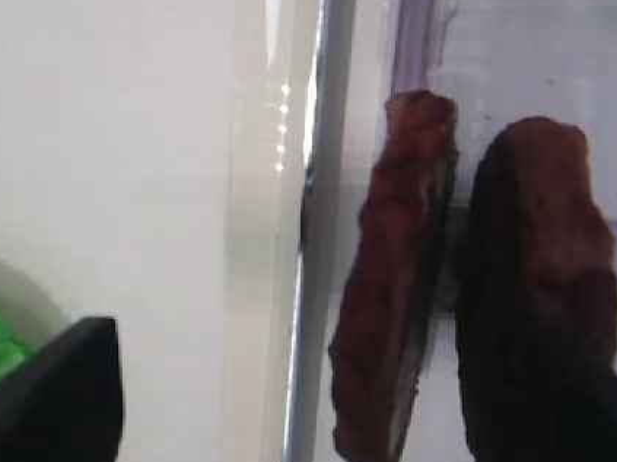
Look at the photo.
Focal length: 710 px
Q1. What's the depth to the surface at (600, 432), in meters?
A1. 0.085 meters

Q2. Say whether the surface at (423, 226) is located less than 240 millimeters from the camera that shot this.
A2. yep

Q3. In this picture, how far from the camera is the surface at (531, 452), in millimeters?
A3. 106 millimeters

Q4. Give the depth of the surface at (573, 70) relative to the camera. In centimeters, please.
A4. 21.1 centimeters

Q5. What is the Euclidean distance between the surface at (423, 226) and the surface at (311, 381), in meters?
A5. 0.111 meters

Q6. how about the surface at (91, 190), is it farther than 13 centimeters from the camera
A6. yep

